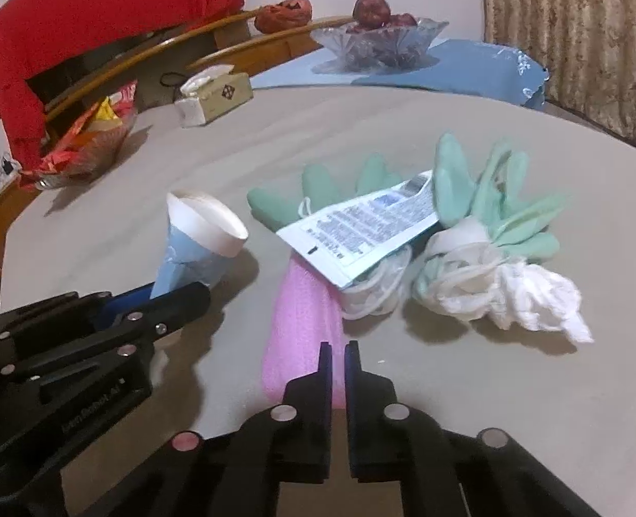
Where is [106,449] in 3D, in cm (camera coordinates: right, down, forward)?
(-12.6, 10.9, 13.0)

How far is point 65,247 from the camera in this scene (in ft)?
1.037

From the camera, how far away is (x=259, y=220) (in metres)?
0.236

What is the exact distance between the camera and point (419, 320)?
0.151 m

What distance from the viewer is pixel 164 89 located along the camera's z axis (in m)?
1.240

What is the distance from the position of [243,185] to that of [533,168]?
259 mm

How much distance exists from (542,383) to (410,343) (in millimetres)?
69

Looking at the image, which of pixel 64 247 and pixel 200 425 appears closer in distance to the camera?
pixel 200 425

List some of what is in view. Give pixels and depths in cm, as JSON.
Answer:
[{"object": "pink cloth", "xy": [306, 315], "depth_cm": 12.9}, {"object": "cup", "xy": [198, 243], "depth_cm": 13.9}, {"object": "printed white label", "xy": [363, 233], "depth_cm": 14.8}, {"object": "crumpled white tissue", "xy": [534, 300], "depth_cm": 10.7}]

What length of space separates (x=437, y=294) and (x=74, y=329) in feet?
0.556

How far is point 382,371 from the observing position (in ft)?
0.452

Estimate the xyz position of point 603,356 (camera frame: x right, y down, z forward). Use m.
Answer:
(0.144, 0.048, 0.106)

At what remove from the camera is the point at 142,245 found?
261 mm

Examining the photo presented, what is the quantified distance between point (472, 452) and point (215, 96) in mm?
549

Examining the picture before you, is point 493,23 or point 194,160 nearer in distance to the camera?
point 194,160

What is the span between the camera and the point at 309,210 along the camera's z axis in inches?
8.37

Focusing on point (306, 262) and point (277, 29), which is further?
point (277, 29)

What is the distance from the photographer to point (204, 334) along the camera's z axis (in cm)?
17.5
